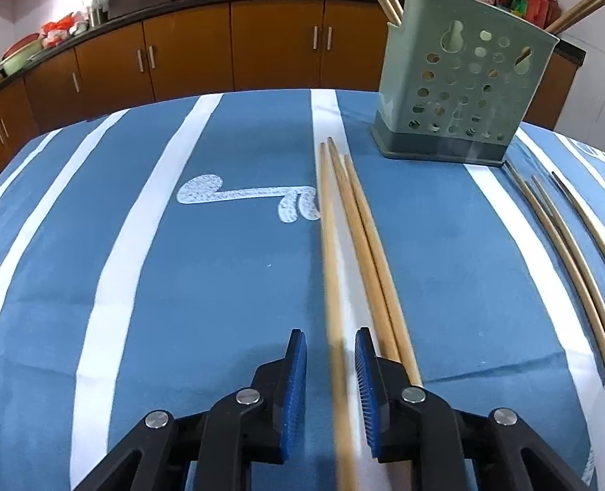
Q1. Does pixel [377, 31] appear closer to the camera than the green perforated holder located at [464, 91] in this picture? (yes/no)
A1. no

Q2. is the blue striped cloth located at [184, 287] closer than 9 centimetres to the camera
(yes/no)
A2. no

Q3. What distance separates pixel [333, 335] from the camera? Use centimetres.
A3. 13.3 centimetres

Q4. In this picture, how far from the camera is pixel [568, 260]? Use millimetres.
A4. 156 millimetres

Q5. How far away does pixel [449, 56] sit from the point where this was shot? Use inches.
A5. 6.4 inches

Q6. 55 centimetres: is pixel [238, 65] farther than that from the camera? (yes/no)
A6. yes

